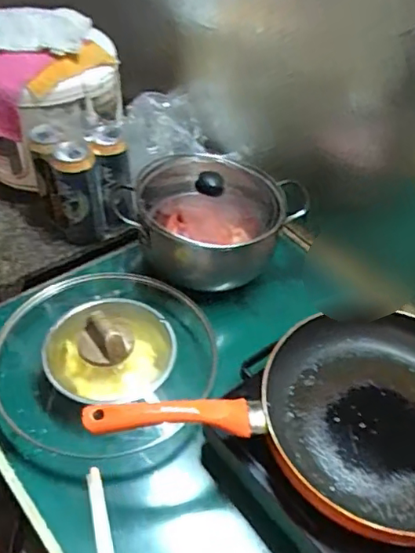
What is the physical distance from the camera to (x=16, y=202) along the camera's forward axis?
104.9 centimetres

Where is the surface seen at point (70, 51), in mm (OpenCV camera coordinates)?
(-217, -357, 879)

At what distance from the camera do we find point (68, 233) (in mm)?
949

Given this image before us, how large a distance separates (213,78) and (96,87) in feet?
1.018

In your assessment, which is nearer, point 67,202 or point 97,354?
point 97,354

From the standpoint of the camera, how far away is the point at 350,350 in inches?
27.62

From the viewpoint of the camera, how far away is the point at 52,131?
0.861 metres

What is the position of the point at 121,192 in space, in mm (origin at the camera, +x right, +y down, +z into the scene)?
(-138, -135, 887)

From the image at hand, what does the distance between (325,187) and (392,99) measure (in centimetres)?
23.8

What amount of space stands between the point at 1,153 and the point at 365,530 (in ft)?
2.649

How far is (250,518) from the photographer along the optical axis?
0.634 metres

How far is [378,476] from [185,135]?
0.699 m

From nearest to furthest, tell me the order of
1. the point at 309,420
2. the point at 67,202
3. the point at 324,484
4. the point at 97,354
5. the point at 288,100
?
the point at 324,484 < the point at 309,420 < the point at 97,354 < the point at 67,202 < the point at 288,100

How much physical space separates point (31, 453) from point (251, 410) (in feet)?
0.897

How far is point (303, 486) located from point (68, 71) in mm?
693

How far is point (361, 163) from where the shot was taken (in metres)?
1.181

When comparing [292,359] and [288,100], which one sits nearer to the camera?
[292,359]

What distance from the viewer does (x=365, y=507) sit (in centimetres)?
56.5

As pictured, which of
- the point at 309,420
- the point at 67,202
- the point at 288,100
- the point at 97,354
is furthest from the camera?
the point at 288,100

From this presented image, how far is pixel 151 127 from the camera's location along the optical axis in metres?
1.042

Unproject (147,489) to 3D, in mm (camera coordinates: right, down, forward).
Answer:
(-71, 255, 652)

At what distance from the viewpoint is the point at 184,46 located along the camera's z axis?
103.8 centimetres

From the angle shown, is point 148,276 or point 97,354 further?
point 148,276
